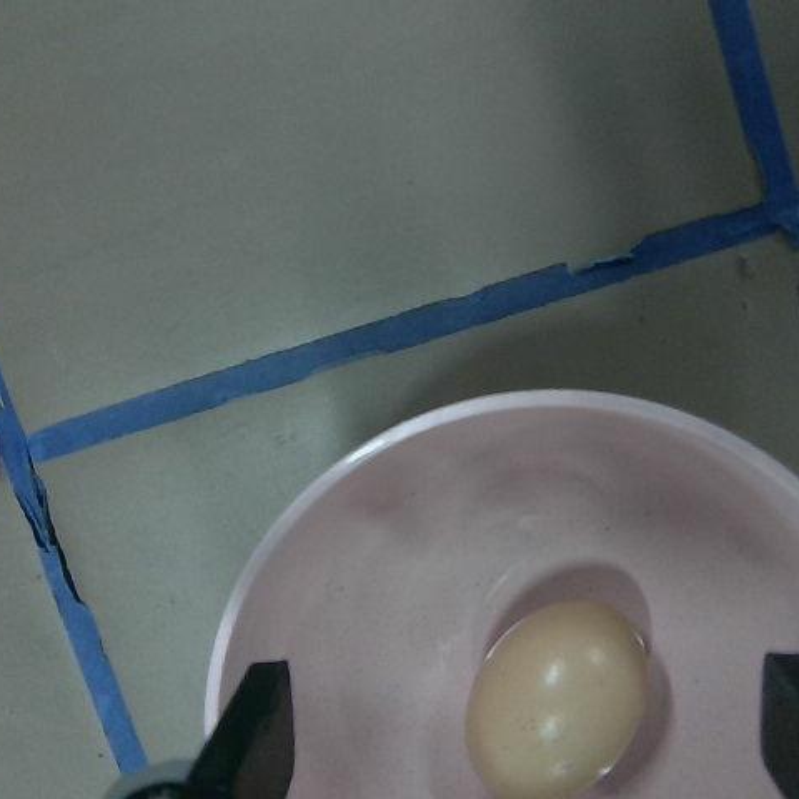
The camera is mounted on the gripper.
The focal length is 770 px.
finger alignment to the pink bowl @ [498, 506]: 0 cm left, 2 cm up
L/R of the egg w.r.t. gripper: right
Wrist-cam up/down from the gripper axis toward the egg: down
the egg distance from viewpoint: 20 cm
the pink bowl distance along gripper axis: 6 cm
